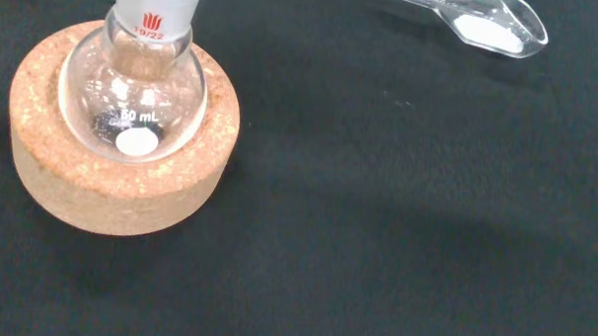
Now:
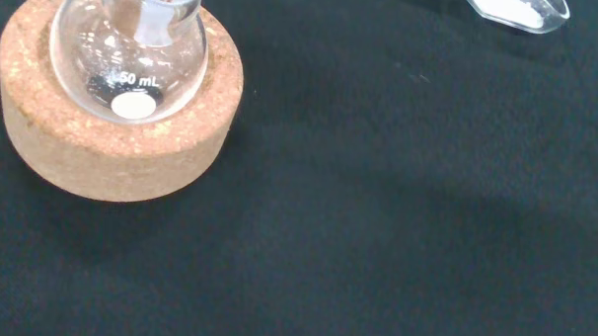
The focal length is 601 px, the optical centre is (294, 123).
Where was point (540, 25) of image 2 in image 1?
[520, 50]
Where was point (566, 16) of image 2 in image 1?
[544, 42]
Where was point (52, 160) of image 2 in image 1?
[62, 199]
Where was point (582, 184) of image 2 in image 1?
[559, 204]
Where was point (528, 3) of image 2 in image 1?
[509, 29]
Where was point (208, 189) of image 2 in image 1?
[207, 219]
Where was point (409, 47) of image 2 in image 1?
[395, 75]
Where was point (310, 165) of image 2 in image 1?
[302, 193]
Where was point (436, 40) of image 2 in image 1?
[421, 66]
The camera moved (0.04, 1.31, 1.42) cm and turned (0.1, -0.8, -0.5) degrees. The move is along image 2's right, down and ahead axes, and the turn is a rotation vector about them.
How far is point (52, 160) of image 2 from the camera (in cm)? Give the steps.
Same point in image 1: (62, 199)
Lens distortion: small
Without the rotation = (62, 199) rotated by (-0.1, 0.8, 0.5) degrees = (71, 198)
Disparity in y = 198 − 160 = 38 px
Pixels from centre = 198 − 123 = 75 px
Depth = (focal length × move down − pixels from centre × move ahead) ÷ disparity = (601 × 1.31 − 75 × 1.42) ÷ 38 = (787.31 − 106.5) ÷ 38 = 680.81 ÷ 38 = 17.9 cm
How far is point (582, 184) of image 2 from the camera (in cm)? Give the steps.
Same point in image 1: (559, 204)
Lens distortion: small
Without the rotation = (559, 204) rotated by (-0.1, 0.8, 0.5) degrees = (568, 208)
Disparity in y = 208 − 184 = 24 px
Pixels from centre = 208 − 123 = 85 px
Depth = (focal length × move down − pixels from centre × move ahead) ÷ disparity = (601 × 1.31 − 85 × 1.42) ÷ 24 = (787.31 − 120.7) ÷ 24 = 666.61 ÷ 24 = 27.8 cm
